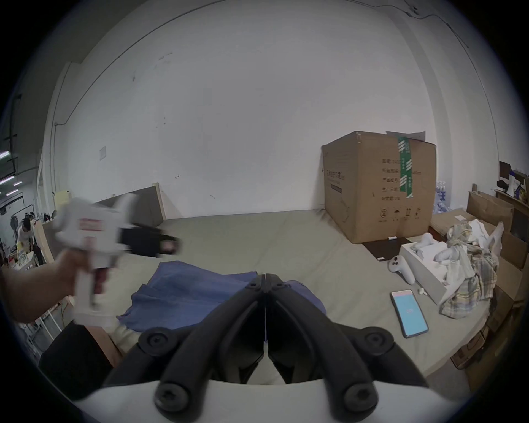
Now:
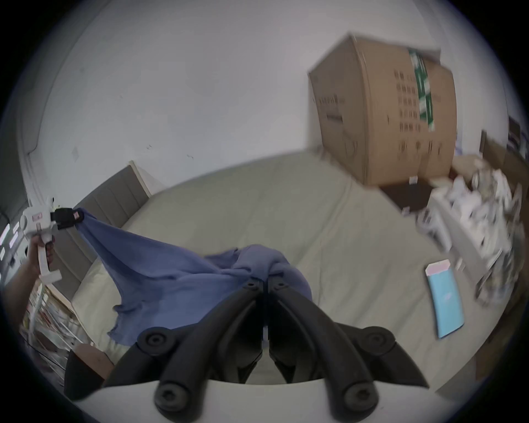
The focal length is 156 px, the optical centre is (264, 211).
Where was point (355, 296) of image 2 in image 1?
[336, 308]
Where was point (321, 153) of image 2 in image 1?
[322, 215]
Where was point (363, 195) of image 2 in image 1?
[349, 249]
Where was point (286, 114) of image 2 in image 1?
[299, 178]
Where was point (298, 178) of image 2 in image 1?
[302, 232]
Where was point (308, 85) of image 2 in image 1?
[320, 156]
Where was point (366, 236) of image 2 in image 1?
[347, 274]
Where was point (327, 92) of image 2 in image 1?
[333, 167]
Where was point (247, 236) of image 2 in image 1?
[262, 267]
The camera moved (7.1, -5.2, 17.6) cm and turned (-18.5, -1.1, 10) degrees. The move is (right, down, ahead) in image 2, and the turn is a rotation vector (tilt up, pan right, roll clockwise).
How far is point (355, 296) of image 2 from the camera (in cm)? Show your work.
Same point in image 1: (336, 308)
Lens distortion: too large to triangulate
Depth ≈ 22.7 cm
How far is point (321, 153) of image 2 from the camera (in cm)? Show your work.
Same point in image 1: (322, 215)
Lens distortion: too large to triangulate
Depth ≈ 83.8 cm
